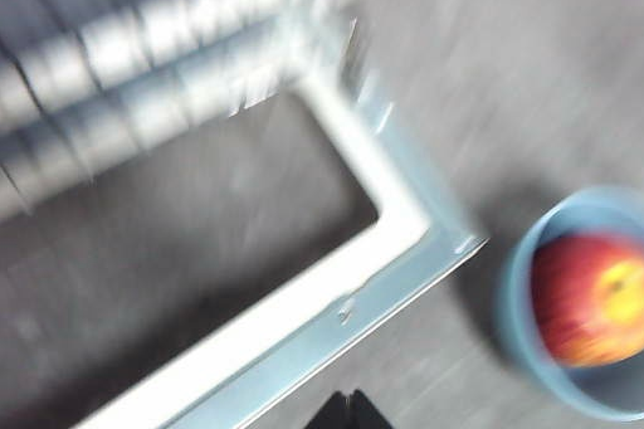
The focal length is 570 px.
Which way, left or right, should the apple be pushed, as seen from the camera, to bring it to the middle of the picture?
left
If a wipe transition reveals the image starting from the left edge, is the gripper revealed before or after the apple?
before
